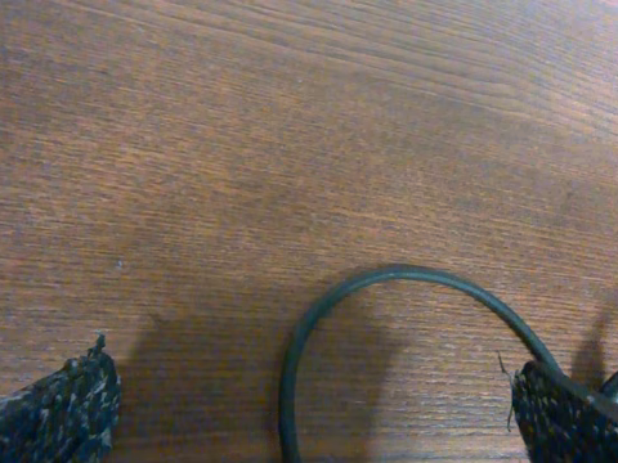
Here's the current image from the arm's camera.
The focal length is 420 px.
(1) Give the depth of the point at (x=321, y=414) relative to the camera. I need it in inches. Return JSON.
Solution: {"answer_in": 4.4}
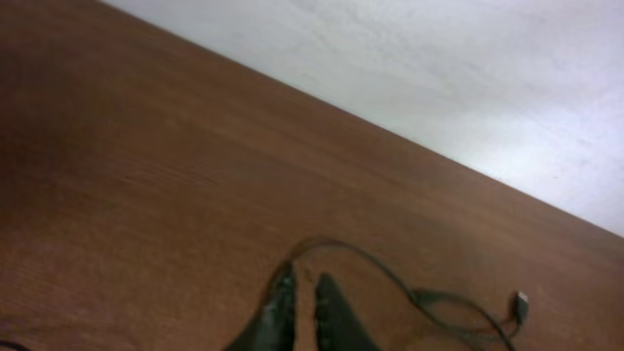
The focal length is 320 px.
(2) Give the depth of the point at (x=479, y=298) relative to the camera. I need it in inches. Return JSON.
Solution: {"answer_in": 15.2}
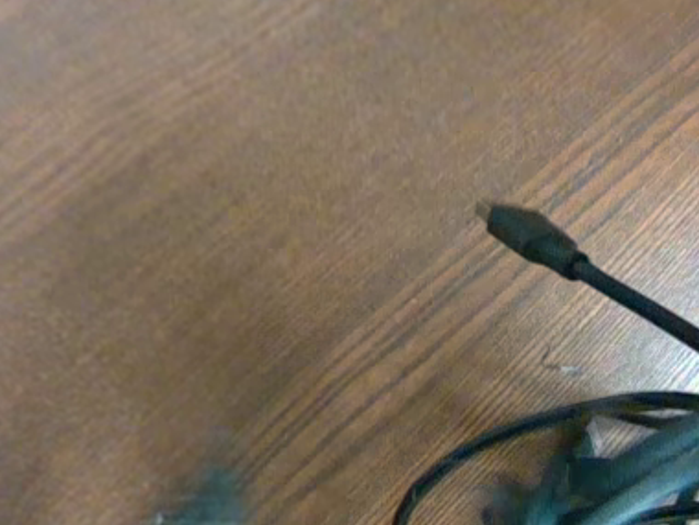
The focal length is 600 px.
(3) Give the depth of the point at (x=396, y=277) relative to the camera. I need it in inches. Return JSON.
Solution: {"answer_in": 9.9}
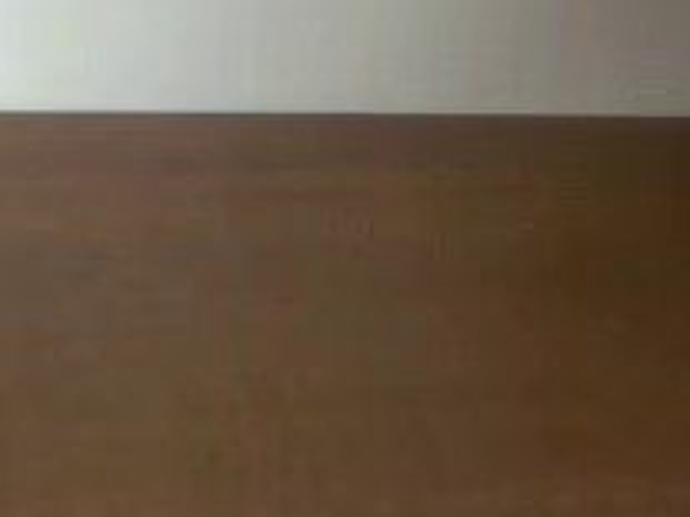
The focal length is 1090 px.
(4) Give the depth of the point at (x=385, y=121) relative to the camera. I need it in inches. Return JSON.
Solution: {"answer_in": 26.0}
